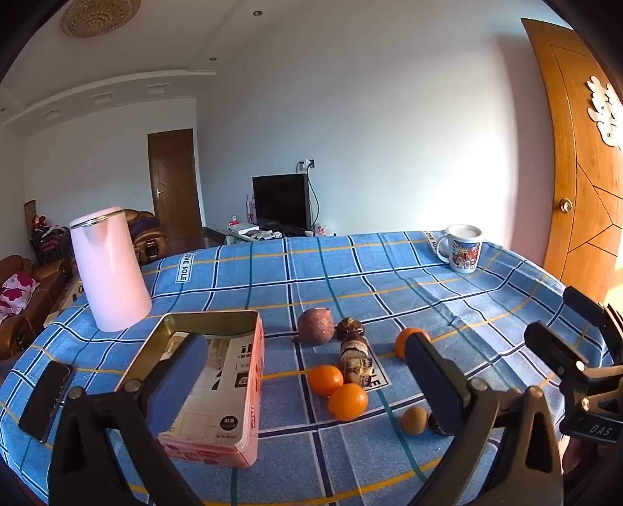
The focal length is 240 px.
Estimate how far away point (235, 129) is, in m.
2.529
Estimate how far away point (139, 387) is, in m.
0.061
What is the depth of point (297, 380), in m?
0.253
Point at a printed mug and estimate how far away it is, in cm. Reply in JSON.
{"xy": [463, 239], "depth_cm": 44.1}
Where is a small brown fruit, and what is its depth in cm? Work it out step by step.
Pixel: (316, 327)
Edges: (313, 308), (318, 344)
Apparent size = sqrt((318 - 313)**2 + (344 - 308)**2) = 36 px
True size ~ 4.7 cm
Depth = focal length * true size / apparent size = 240 * 4.7 / 36 = 31.3 cm
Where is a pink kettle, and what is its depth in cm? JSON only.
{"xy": [117, 296], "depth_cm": 32.5}
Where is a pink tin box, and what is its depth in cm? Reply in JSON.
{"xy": [215, 427], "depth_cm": 18.6}
